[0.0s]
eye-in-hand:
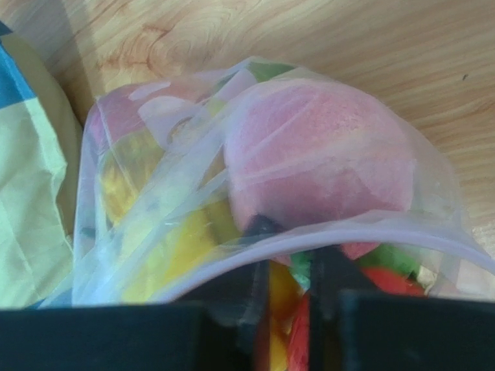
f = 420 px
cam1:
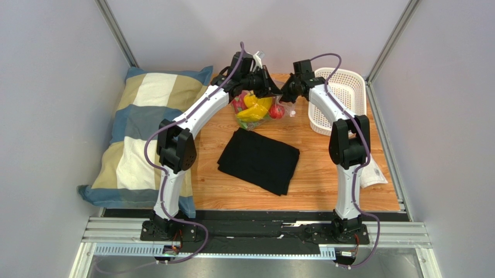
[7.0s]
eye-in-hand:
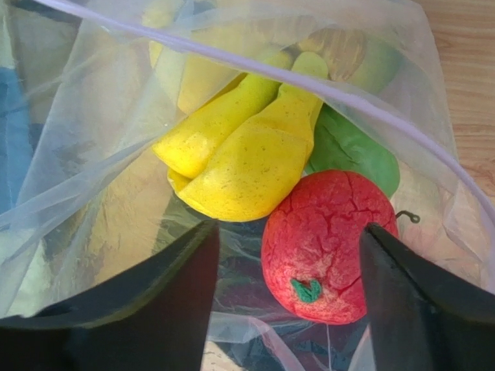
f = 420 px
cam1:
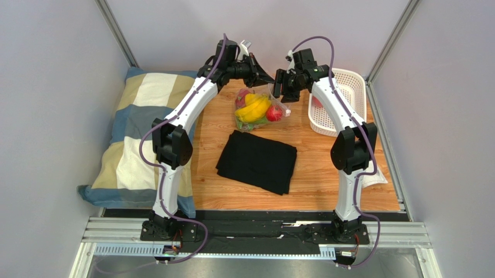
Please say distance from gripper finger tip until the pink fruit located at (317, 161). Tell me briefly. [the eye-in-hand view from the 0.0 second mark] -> I'd put it at 1.2 in.
